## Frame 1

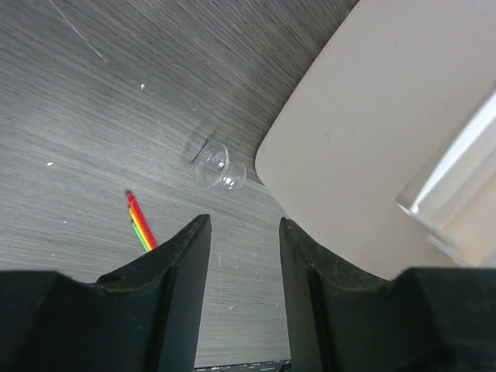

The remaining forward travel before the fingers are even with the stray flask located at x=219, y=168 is 8 centimeters.
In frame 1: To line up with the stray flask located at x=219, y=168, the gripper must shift left.
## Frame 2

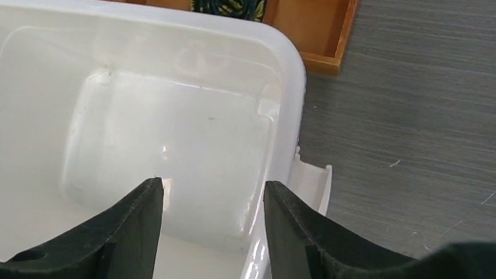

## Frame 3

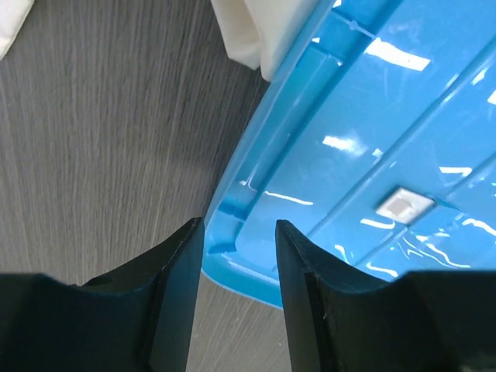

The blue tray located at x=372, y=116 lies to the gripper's right.
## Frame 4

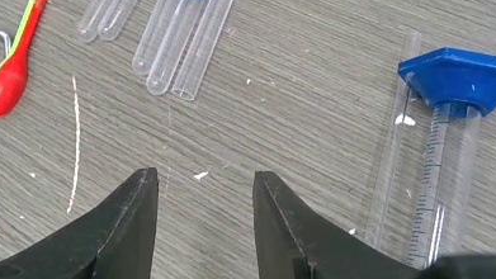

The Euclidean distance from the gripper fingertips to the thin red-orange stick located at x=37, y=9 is 21 centimeters.
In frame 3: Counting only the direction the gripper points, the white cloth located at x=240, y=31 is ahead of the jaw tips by 5 centimeters.
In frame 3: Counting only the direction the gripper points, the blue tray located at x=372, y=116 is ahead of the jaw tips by 5 centimeters.
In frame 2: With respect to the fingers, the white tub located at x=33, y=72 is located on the left.
